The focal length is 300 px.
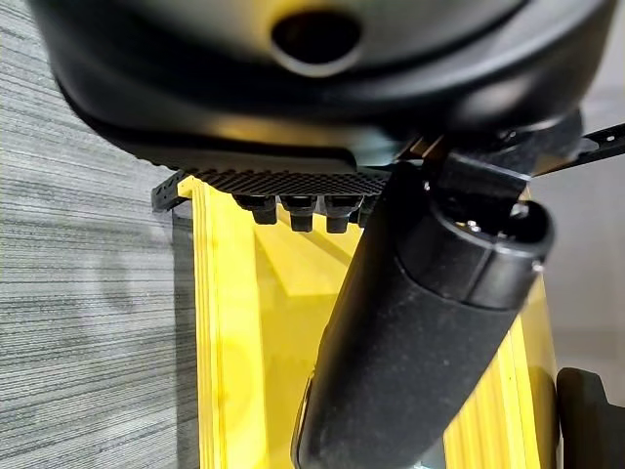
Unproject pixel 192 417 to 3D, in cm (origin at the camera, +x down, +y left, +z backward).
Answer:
(35.6, 28.1, -62.2)

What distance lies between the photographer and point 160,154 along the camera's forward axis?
0.060 metres

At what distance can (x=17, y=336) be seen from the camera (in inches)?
17.37

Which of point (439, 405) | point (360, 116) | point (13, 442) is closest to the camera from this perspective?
point (360, 116)

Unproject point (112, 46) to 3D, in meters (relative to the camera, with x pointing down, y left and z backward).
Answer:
(-0.029, 0.031, -0.043)

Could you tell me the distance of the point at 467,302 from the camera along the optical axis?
0.060 meters

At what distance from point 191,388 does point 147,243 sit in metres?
0.316

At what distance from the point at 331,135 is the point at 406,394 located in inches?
2.48

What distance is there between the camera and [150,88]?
4.7 cm

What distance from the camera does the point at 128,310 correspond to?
55.5 centimetres

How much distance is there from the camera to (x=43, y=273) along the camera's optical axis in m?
0.472

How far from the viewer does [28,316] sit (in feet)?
1.491

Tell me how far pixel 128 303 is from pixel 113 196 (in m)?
0.202

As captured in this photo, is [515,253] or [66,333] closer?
[515,253]

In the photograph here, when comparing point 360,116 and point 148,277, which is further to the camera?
point 148,277

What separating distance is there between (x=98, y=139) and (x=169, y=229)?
0.201 meters

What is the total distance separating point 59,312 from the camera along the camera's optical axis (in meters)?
0.482

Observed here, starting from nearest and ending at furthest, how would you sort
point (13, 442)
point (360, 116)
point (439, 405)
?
point (360, 116), point (439, 405), point (13, 442)

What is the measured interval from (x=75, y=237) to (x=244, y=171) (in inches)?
23.80

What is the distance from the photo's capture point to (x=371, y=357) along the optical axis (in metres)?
0.071

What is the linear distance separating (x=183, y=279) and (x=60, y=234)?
8.63 inches

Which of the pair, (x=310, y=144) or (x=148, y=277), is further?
(x=148, y=277)

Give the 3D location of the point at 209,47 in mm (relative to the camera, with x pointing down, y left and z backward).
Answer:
(-29, 17, -43)
